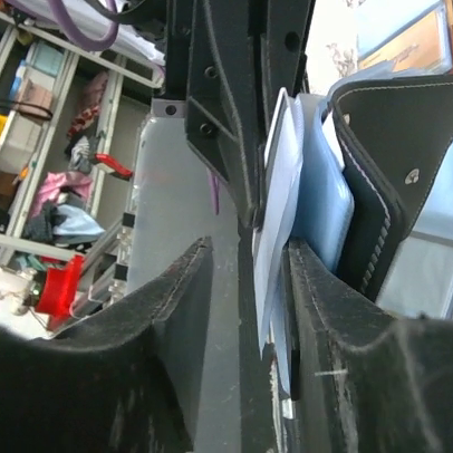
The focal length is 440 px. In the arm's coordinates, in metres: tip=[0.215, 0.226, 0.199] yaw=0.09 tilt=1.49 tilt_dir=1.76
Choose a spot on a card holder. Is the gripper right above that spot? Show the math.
Card holder: at (400, 124)
Spot straight below the gripper: (278, 254)
Error right in the image: about 0.040 m
Error up in the image: about 0.048 m
Image right, in the arm's axes = (cos(yaw), sin(yaw)) = (cos(0.09), sin(0.09)) = (0.996, 0.090)
Image up, in the arm's axes = (-sin(yaw), cos(yaw)) = (-0.090, 0.996)
Move = error right * image right + error up * image up = 0.040 * (0.996, 0.090) + 0.048 * (-0.090, 0.996) = (0.036, 0.051) m
New position = tip + move = (0.215, 0.226) + (0.036, 0.051) = (0.251, 0.277) m
Length of the move = sqrt(0.036^2 + 0.051^2) = 0.062 m
Lined up (within 0.02 m)? 0.062 >= 0.02, so no
